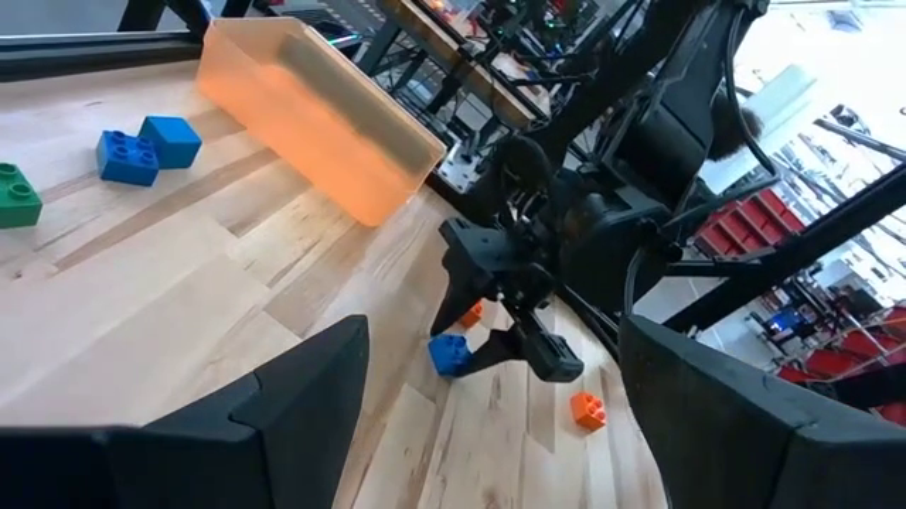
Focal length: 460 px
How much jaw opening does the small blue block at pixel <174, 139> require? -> 3.3 cm
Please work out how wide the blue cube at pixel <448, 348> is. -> 3.4 cm
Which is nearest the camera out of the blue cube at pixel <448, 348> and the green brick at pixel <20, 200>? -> the green brick
